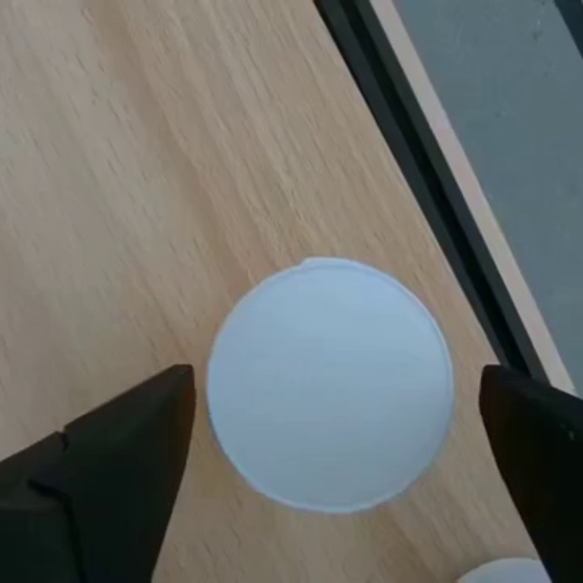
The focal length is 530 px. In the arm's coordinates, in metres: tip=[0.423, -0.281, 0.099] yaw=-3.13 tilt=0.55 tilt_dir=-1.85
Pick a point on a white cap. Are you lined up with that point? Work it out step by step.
White cap: at (327, 365)
Going straight down, the gripper lands at: (345, 383)
Offset right in the picture ~ -0.007 m
Offset up in the picture ~ 0.004 m
Picture right, in the arm's axes = (cos(yaw), sin(yaw)) = (cos(-3.13), sin(-3.13)) = (-1.000, -0.012)
Picture up, in the arm's axes = (-sin(yaw), cos(yaw)) = (0.012, -1.000)
Move = offset right * picture right + offset up * picture up = -0.007 * (-1.000, -0.012) + 0.004 * (0.012, -1.000) = (0.007, -0.004) m
New position = tip + move = (0.423, -0.281) + (0.007, -0.004) = (0.430, -0.285) m
Length of the move = sqrt(0.007**2 + (-0.004)**2) = 0.008 m
Lined up (within 0.02 m)? 0.008 < 0.02, so yes
